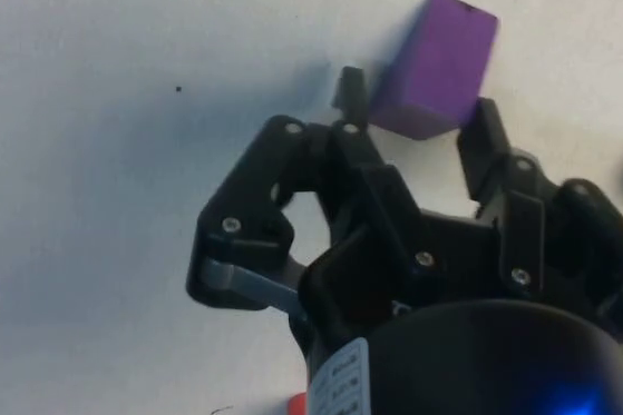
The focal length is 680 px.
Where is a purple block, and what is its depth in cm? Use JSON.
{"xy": [428, 94], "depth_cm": 22.8}
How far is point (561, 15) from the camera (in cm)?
24.2
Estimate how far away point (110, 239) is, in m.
0.305
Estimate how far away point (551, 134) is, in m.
0.278
